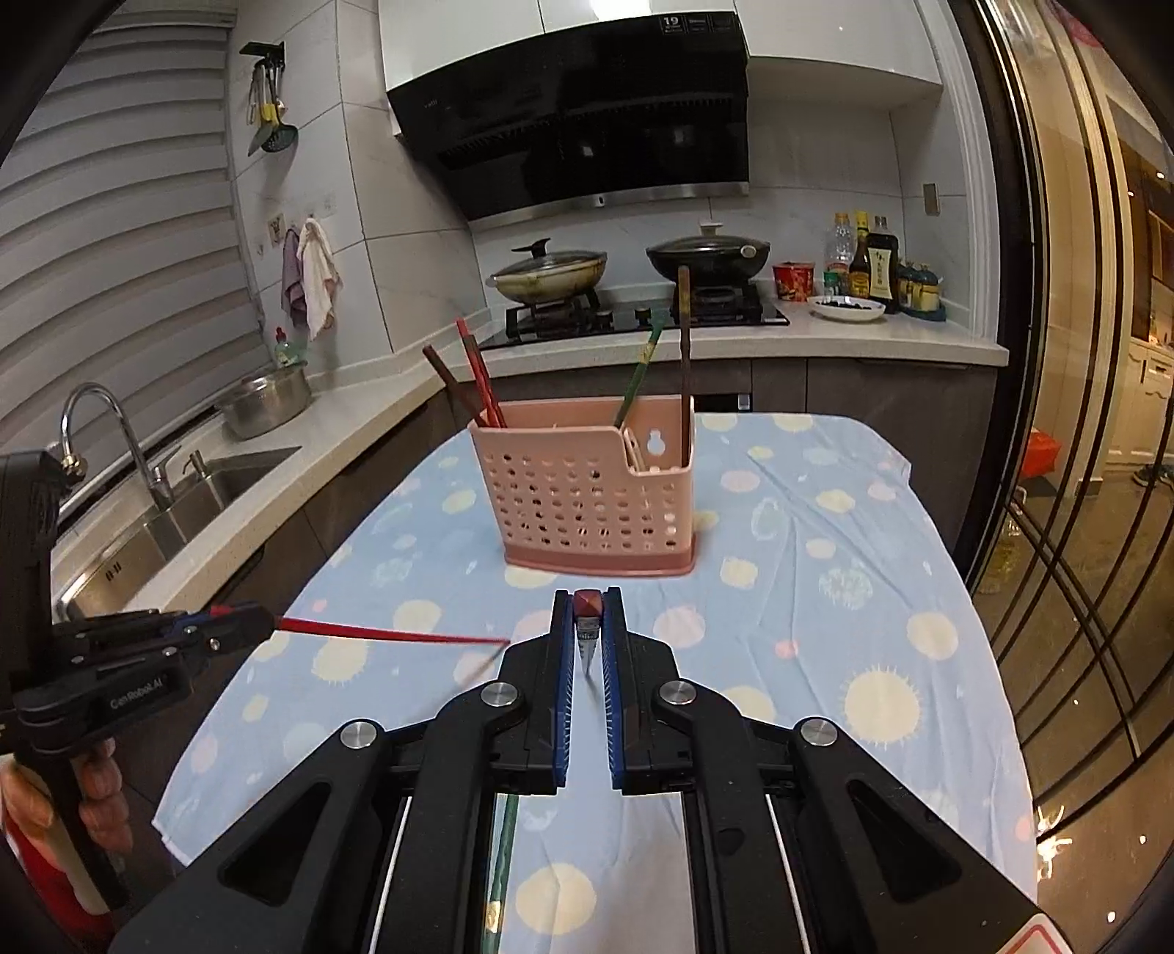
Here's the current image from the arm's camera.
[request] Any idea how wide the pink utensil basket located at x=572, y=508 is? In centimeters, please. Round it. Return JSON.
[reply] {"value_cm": 18}
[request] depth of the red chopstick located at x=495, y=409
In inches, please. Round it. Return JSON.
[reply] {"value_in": 16}
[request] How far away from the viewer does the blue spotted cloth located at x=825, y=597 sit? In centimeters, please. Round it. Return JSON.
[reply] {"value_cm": 34}
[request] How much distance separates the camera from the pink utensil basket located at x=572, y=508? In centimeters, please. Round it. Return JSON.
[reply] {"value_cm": 38}
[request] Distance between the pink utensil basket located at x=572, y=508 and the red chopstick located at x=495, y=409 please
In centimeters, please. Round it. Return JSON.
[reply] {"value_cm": 12}
